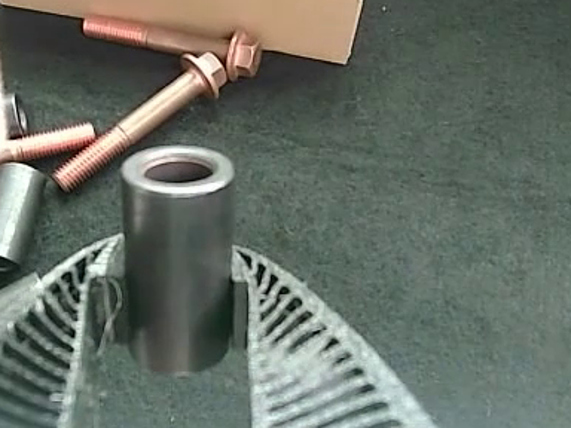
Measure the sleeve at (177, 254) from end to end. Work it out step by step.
Real size ≈ 4.1 cm
Edge pixels: (177, 146), (177, 373)
Size in the image = 373 − 146 = 227 px
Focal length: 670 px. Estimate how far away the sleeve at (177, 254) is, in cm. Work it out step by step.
Depth = focal length × real size ÷ size in the image = 670 × 4.1 ÷ 227 = 12.1 cm
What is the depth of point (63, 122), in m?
0.262
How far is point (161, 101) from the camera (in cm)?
25.4
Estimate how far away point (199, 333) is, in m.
0.119
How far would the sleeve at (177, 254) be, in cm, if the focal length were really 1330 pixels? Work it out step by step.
Depth = focal length × real size ÷ size in the image = 1330 × 4.1 ÷ 227 = 24.0 cm
